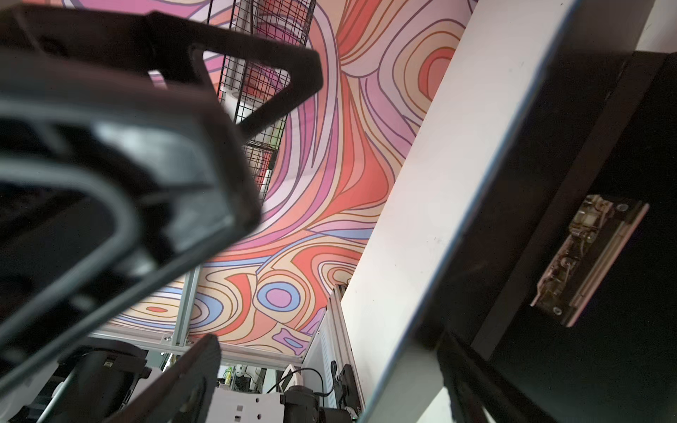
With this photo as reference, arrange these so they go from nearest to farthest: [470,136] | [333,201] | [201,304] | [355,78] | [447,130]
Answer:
[470,136], [447,130], [355,78], [333,201], [201,304]

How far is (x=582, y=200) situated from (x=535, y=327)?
10.7 centimetres

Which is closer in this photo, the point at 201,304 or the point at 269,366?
the point at 201,304

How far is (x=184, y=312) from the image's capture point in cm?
60.5

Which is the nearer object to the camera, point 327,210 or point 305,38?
point 305,38

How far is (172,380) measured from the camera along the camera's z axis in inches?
2.74

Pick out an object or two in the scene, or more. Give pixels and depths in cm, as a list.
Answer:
- spine clip (586,256): 18.5 cm

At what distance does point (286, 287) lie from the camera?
652 millimetres

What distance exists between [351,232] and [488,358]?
15.99 inches

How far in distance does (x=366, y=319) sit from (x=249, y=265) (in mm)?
320

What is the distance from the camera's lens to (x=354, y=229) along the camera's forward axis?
2.017ft

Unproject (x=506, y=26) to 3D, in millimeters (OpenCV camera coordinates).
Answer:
(255, -245, 336)

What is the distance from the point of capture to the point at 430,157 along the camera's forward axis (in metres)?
0.417

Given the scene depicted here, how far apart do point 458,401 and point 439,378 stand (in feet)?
0.435

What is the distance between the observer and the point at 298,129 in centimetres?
51.8

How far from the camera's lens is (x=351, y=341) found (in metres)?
0.498

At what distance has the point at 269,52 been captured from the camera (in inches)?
4.13

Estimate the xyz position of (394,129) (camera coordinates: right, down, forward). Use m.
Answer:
(0.152, -0.173, 0.538)
